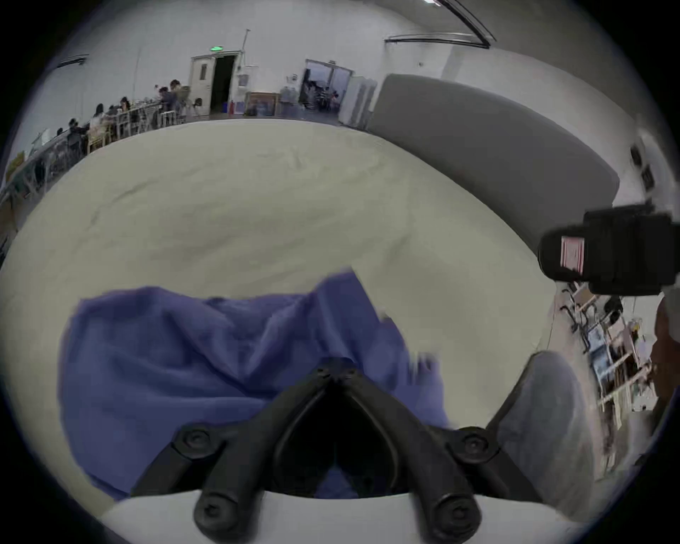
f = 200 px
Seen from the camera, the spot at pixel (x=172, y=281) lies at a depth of 14.4 centimetres.
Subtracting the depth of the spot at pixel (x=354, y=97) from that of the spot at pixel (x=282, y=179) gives -447.7 centimetres.
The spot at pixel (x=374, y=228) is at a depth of 28.1 centimetres.
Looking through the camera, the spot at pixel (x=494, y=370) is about 17.4 centimetres away.
